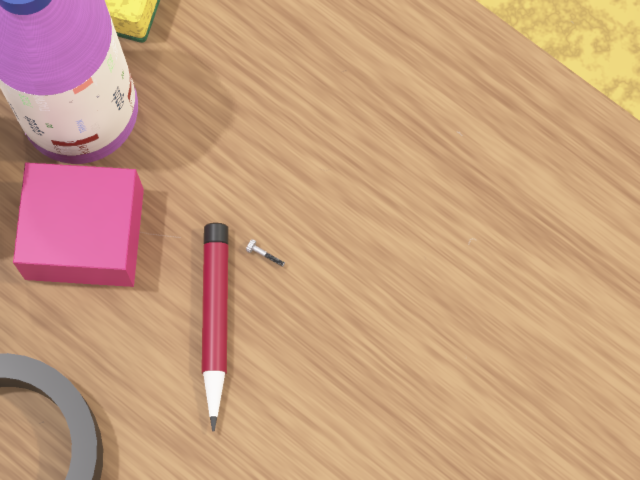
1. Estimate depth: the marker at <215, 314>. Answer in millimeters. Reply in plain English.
The marker at <215, 314> sits 1008 mm from the camera.
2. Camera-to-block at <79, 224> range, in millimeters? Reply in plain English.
The range from the camera to the block at <79, 224> is 1000 mm.
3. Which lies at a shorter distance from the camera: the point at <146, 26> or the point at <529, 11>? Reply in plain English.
Comparing how far the point at <146, 26> and the point at <529, 11> are from the camera, the nearer is the point at <146, 26>.
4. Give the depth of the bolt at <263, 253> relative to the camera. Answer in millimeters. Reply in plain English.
From where the picture was taken, the bolt at <263, 253> is about 1025 mm away.
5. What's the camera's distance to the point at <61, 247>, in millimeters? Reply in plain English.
From the look of it, the point at <61, 247> is 997 mm from the camera.
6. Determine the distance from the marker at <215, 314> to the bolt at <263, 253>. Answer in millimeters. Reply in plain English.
The real-world distance between the marker at <215, 314> and the bolt at <263, 253> is approximately 43 mm.
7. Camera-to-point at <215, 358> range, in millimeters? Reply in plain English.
The scene depth at the point at <215, 358> is 1002 mm.
